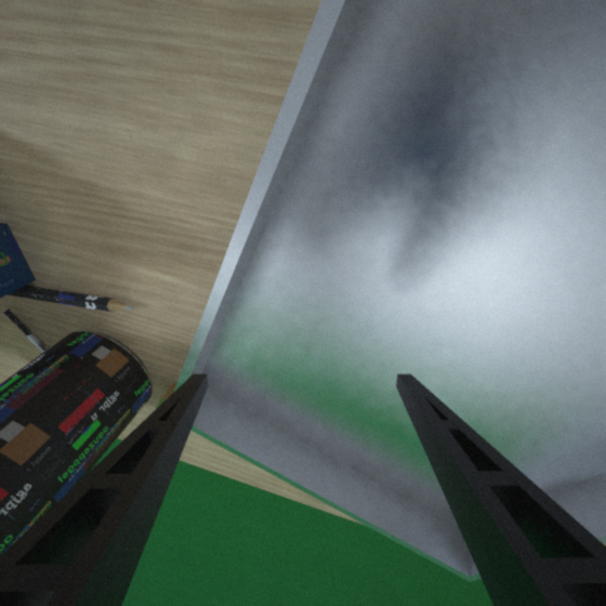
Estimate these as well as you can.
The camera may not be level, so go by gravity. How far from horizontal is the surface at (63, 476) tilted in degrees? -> 90
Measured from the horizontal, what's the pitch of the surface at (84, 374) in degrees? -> 90
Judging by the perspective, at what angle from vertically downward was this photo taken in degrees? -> 36
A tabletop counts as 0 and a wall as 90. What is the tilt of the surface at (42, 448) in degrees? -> 90
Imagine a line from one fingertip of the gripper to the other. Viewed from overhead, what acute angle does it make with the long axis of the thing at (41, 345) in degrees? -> 60
